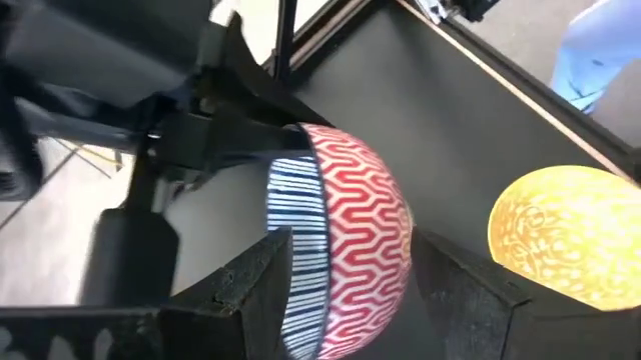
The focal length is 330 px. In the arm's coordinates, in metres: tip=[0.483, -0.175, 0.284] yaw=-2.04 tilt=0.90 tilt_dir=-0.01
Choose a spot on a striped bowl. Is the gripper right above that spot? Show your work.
Striped bowl: pixel (335, 198)
Spot straight below the gripper: (368, 247)
Error right in the picture ≈ -0.008 m
Error up in the picture ≈ 0.017 m
Picture right, in the arm's axes = (cos(yaw), sin(yaw)) = (cos(-2.04), sin(-2.04)) = (-0.452, -0.892)
Picture up, in the arm's axes = (-sin(yaw), cos(yaw)) = (0.892, -0.452)
Move = error right × picture right + error up × picture up = -0.008 × (-0.452, -0.892) + 0.017 × (0.892, -0.452) = (0.019, -0.001) m
New position = tip + move = (0.483, -0.175) + (0.019, -0.001) = (0.502, -0.176) m
Distance to move = √(0.019² + (-0.001)²) = 0.019 m
Lined up (within 0.02 m)? 0.019 < 0.02, so yes
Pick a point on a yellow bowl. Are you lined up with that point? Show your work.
Yellow bowl: pixel (564, 228)
Spot straight below the gripper: (368, 247)
Error right in the picture ≈ 0.097 m
Error up in the picture ≈ 0.057 m
Picture right, in the arm's axes = (cos(yaw), sin(yaw)) = (cos(-2.04), sin(-2.04)) = (-0.452, -0.892)
Picture up, in the arm's axes = (-sin(yaw), cos(yaw)) = (0.892, -0.452)
Move = error right × picture right + error up × picture up = 0.097 × (-0.452, -0.892) + 0.057 × (0.892, -0.452) = (0.007, -0.112) m
New position = tip + move = (0.483, -0.175) + (0.007, -0.112) = (0.490, -0.287) m
Distance to move = √(0.007² + (-0.112)²) = 0.112 m
Lined up (within 0.02 m)? 0.112 ≥ 0.02, so no
